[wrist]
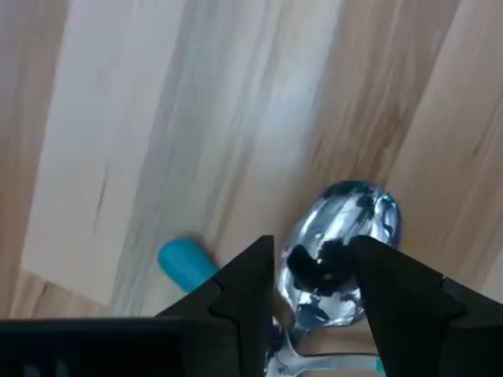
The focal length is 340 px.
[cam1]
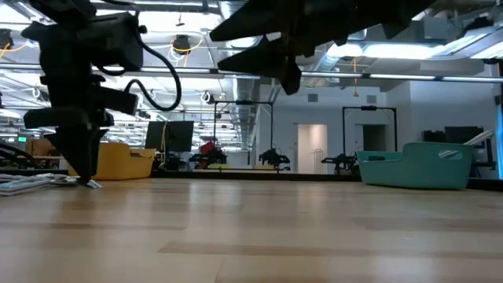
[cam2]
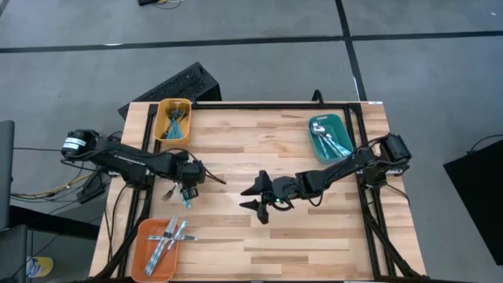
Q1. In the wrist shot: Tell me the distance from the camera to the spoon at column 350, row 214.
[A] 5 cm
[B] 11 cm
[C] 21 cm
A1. B

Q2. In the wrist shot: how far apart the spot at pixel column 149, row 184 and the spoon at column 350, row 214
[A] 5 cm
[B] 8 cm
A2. B

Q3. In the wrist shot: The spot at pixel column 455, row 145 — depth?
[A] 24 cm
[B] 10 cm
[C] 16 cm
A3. B

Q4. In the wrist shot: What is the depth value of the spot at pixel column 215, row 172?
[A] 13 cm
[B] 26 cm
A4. A

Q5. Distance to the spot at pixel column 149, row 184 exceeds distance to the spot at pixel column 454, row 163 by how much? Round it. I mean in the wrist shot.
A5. 3 cm

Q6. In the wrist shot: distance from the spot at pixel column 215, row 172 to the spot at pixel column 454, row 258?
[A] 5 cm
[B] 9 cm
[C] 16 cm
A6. B

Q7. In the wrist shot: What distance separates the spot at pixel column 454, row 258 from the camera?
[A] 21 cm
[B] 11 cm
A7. B

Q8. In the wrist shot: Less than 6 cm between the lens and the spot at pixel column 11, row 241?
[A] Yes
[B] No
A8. B

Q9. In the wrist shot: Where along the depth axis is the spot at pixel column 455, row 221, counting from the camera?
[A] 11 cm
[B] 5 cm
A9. A

